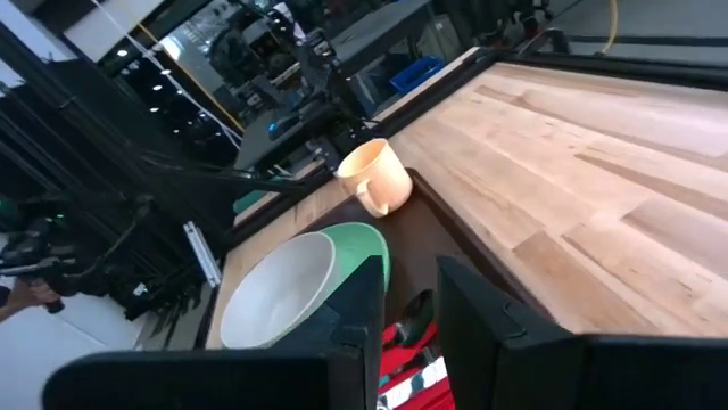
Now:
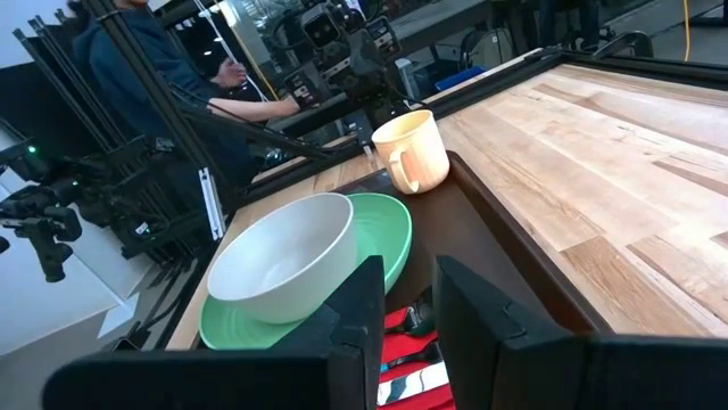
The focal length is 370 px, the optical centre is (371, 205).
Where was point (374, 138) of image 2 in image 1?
[340, 172]
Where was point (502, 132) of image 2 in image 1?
[452, 140]
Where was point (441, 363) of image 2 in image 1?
[430, 366]
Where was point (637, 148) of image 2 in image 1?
[563, 143]
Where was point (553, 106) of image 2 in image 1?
[492, 108]
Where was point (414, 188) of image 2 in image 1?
[384, 211]
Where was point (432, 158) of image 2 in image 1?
[395, 181]
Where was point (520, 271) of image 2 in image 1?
[481, 273]
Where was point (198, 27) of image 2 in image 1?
[143, 67]
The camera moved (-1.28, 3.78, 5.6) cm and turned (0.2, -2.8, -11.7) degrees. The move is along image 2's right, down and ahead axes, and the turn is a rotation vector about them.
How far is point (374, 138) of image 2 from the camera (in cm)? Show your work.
Same point in image 1: (340, 172)
Lens distortion: small
Without the rotation = (340, 172) rotated by (-0.2, 2.8, 11.7) degrees = (365, 170)
Shift in y = 170 - 138 = 32 px
Pixels from centre = 170 - 205 = -35 px
Depth = (focal length * move down - pixels from centre * move ahead) / shift = (370 * 3.78 - (-35) * 5.6) / 32 = (1398.6 - (-196)) / 32 = 1594.6 / 32 = 49.8 cm
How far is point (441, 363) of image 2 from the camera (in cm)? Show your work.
Same point in image 1: (430, 366)
Lens distortion: small
Without the rotation = (430, 366) rotated by (-0.2, 2.8, 11.7) degrees = (414, 379)
Shift in x = 414 - 441 = -27 px
Pixels from centre = 414 - 371 = 43 px
Depth = (focal length * move right - pixels from centre * move ahead) / shift = (370 * (-1.28) - 43 * 5.6) / (-27) = (-473.6 - 240.8) / (-27) = -714.4 / (-27) = 26.5 cm
